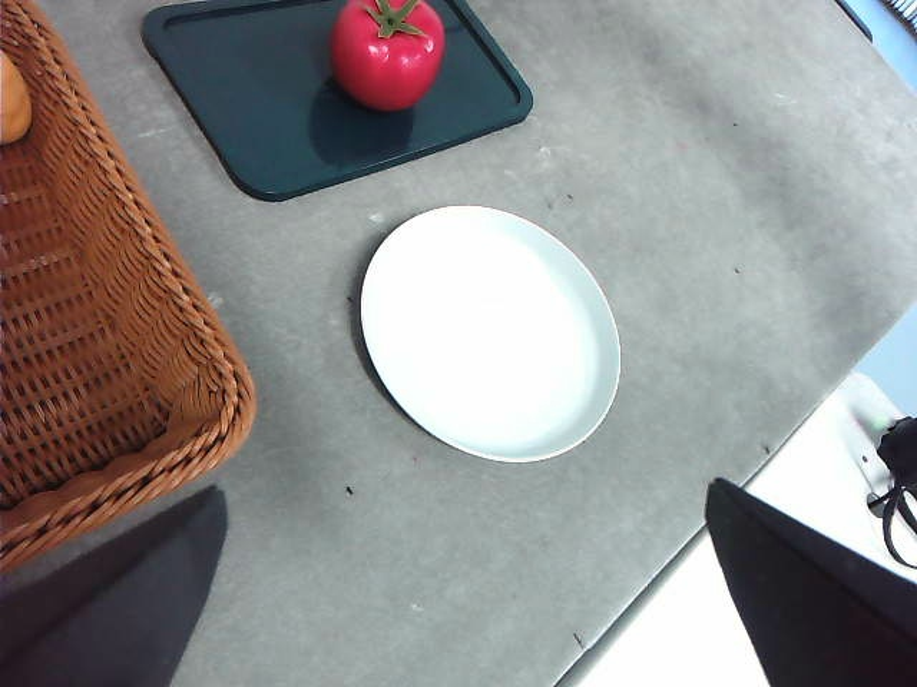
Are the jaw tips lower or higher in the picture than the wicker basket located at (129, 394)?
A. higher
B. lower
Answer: B.
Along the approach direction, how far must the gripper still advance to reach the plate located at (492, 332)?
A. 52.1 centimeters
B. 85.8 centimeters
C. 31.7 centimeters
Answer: C.
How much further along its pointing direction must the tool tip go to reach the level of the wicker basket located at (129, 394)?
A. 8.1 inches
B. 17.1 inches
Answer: A.
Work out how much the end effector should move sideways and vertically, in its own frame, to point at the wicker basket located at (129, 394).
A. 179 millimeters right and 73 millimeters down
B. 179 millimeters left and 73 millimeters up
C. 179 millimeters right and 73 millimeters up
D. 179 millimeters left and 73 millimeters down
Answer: D.
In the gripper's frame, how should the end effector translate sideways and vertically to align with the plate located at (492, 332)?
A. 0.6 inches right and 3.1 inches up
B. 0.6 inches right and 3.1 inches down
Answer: B.
